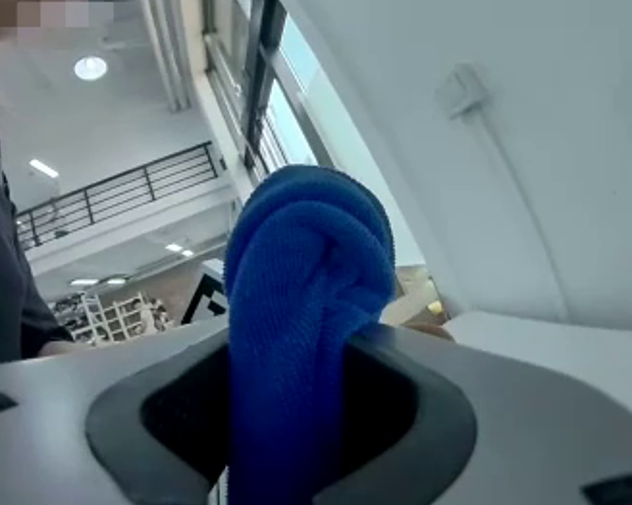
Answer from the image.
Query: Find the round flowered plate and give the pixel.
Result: I can't spot any round flowered plate.
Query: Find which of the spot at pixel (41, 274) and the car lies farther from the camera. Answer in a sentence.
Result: I can't find the car in this picture.
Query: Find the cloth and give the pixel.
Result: (295, 363)
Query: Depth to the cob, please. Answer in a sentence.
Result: No cob in view, so I can't say.
